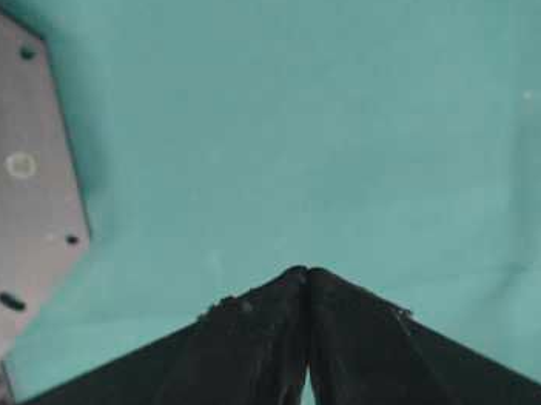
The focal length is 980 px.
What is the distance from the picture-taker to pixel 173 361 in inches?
4.42

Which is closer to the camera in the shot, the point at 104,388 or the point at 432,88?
the point at 104,388

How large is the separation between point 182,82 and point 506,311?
0.190 m

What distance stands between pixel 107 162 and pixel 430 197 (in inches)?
5.63

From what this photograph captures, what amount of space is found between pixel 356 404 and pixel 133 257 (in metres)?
0.344

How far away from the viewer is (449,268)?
45.4 cm

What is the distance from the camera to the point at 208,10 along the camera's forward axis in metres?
0.396

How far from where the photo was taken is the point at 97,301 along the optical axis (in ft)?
1.459

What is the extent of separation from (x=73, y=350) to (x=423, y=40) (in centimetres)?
21.0

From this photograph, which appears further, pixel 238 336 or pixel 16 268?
pixel 16 268

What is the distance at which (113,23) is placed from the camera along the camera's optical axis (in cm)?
39.5

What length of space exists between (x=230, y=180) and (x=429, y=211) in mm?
91

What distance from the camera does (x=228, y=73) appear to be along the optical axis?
407mm

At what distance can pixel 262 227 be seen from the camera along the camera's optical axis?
437 millimetres

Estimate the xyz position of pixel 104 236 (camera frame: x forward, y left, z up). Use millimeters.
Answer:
(432, 73, -15)

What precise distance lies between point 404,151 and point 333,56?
0.177ft

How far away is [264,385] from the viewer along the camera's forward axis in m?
0.110

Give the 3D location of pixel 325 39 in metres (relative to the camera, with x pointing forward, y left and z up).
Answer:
(0.404, -0.023, 0.067)

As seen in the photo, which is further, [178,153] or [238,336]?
[178,153]

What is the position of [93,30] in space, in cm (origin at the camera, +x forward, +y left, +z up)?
(39.5, 7.0, 6.8)

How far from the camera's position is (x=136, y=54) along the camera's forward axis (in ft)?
1.313
